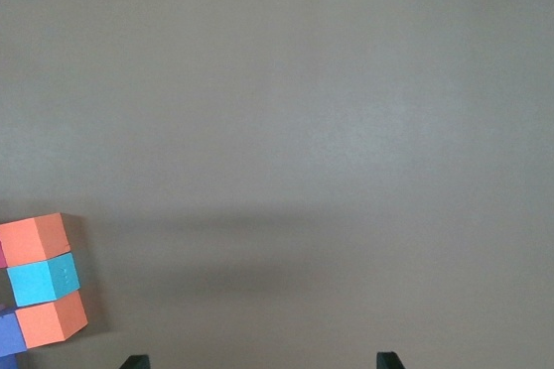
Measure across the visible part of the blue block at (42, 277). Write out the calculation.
Physical span ≈ 5.6 cm
Edge pixels: (39, 262), (49, 301)
Span in pixels = √((49 - 39)² + (301 - 262)²) = 40 px
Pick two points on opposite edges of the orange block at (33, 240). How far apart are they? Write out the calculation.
Physical span ≈ 6.1 cm
Edge pixels: (28, 218), (38, 261)
Span in pixels = √((38 - 28)² + (261 - 218)²) = 44 px
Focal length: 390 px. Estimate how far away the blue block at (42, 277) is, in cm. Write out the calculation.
Distance from the camera = focal length × physical span / span in pixels = 390 × 5.6 / 40 = 54.6 cm
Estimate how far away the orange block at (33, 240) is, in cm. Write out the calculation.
Distance from the camera = focal length × physical span / span in pixels = 390 × 6.1 / 44 = 54.1 cm
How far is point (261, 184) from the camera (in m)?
0.57
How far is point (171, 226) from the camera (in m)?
0.58
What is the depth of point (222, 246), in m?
0.58
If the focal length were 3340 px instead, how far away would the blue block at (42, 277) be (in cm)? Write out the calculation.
Distance from the camera = focal length × physical span / span in pixels = 3340 × 5.6 / 40 = 467.6 cm
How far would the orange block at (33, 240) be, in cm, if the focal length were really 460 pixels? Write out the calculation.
Distance from the camera = focal length × physical span / span in pixels = 460 × 6.1 / 44 = 63.8 cm
